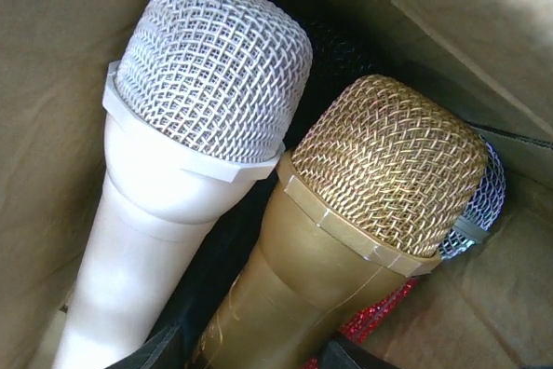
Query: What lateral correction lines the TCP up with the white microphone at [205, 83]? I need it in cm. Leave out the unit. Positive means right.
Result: -0.9
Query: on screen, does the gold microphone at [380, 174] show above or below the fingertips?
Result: above
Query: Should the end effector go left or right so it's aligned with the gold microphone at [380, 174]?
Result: right
